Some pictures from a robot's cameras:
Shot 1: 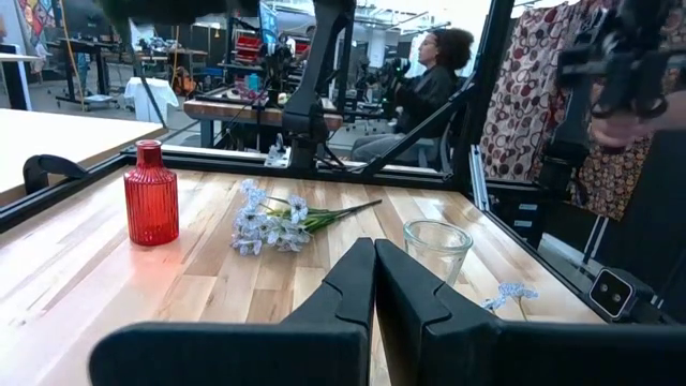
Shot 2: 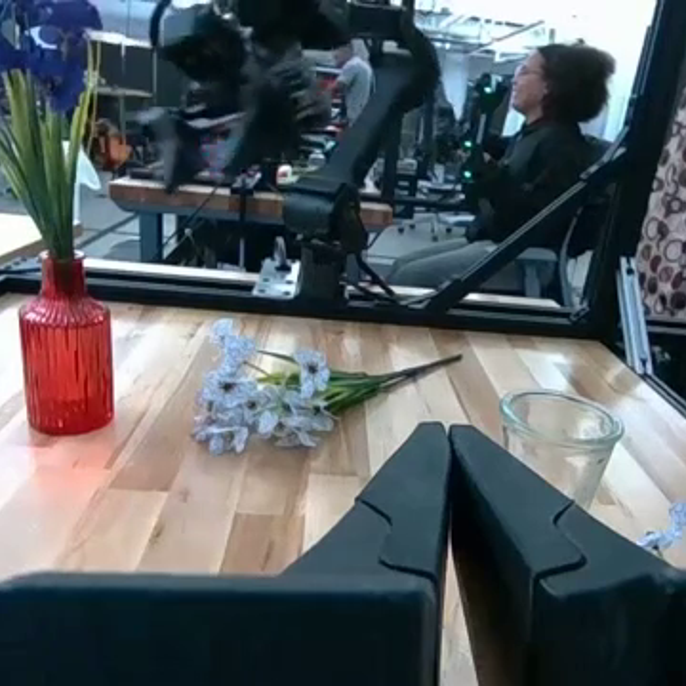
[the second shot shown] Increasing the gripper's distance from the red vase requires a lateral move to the right.
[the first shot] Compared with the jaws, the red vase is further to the left in the image.
